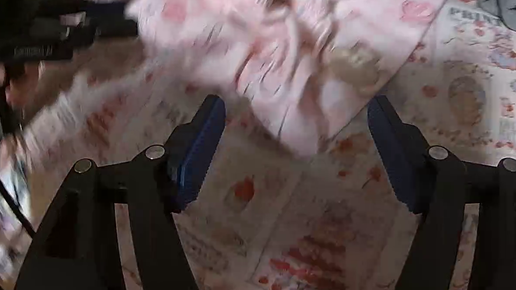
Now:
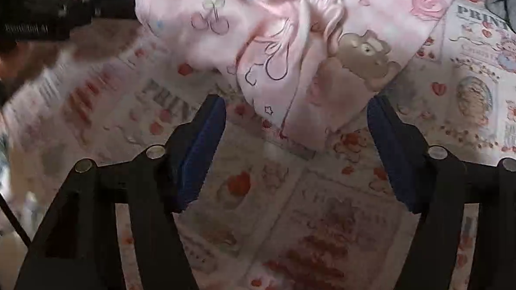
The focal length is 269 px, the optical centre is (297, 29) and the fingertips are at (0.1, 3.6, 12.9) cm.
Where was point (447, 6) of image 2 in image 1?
[437, 10]
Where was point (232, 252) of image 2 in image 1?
[240, 253]
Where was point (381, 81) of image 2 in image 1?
[372, 88]
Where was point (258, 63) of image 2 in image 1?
[254, 80]
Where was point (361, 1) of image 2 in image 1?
[352, 13]
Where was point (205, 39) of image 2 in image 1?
[207, 61]
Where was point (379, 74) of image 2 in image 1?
[369, 82]
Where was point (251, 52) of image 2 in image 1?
[249, 70]
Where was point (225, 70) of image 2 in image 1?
[227, 88]
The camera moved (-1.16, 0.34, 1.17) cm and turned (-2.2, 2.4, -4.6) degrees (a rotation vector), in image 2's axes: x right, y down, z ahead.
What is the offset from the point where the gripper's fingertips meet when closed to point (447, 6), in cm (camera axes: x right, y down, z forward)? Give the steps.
In image 1: (437, 10)
Lens distortion: too large to triangulate
Depth ~ 17.3 cm
Right of the camera ~ 10.9 cm
Down from the camera ~ -1.6 cm
Offset = (right, down, depth) - fingertips = (10.9, -1.6, 17.3) - (0.1, 3.6, 12.9) = (10.8, -5.2, 4.4) cm
Is that point where the fingertips would close? no
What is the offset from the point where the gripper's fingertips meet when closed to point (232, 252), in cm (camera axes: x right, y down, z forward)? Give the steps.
In image 1: (240, 253)
Lens distortion: too large to triangulate
Depth ~ 8.8 cm
Right of the camera ~ -3.0 cm
Down from the camera ~ 10.1 cm
Offset = (right, down, depth) - fingertips = (-3.0, 10.1, 8.8) - (0.1, 3.6, 12.9) = (-3.1, 6.5, -4.1) cm
Is that point where the fingertips would close? no
